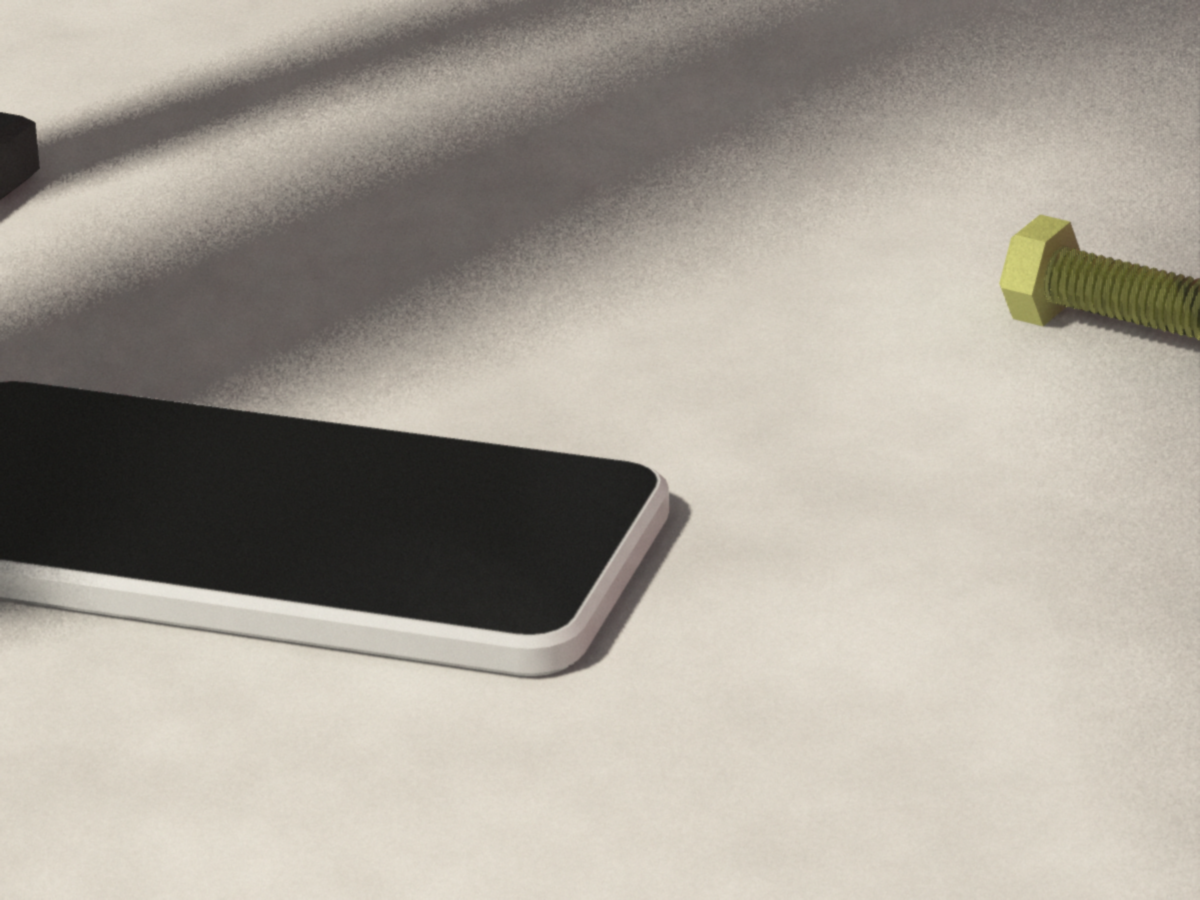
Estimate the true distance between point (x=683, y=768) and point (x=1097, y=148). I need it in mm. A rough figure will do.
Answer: 261
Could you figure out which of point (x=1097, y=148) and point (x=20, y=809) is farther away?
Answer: point (x=1097, y=148)
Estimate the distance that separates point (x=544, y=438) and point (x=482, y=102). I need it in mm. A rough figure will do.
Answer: 159
